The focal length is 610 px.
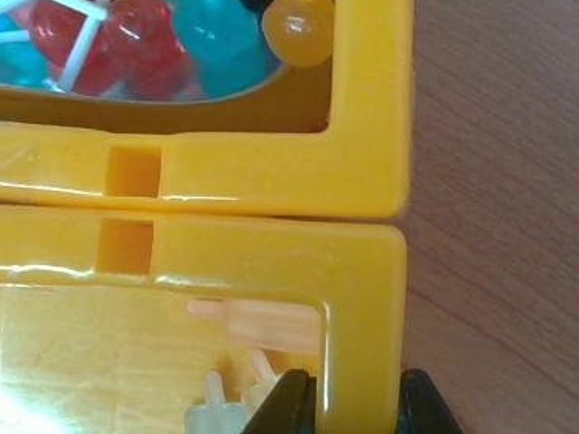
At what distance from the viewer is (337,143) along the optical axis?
0.247 ft

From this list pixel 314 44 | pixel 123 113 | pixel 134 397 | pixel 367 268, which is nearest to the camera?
pixel 367 268

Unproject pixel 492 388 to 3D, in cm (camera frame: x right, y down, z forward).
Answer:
(4.9, 4.1, 14.4)

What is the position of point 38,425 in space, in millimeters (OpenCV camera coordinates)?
(-59, 49, 152)

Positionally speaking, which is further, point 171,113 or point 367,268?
point 171,113

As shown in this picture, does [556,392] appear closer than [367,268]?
No

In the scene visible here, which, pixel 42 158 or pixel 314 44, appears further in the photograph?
pixel 314 44

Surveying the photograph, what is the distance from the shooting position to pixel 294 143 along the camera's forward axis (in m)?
0.075

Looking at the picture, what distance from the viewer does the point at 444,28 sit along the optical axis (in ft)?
0.501

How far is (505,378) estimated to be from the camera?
0.144 metres

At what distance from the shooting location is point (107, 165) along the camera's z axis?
3.05 inches

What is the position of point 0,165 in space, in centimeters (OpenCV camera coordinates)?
(-3.6, -0.7, 7.9)

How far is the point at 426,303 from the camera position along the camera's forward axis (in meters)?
0.148

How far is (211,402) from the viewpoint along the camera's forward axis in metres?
0.142

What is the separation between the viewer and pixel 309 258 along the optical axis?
0.243 feet

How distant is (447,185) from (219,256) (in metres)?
0.089

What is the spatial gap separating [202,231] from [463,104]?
0.320 feet

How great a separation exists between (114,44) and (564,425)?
0.130 metres

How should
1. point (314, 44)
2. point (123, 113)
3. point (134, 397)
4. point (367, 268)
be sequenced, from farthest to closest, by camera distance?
1. point (134, 397)
2. point (123, 113)
3. point (314, 44)
4. point (367, 268)

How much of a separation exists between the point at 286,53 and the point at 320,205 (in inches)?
1.79

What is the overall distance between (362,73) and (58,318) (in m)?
0.108

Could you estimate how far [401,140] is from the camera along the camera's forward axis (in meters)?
0.075

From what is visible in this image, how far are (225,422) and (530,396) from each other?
72mm
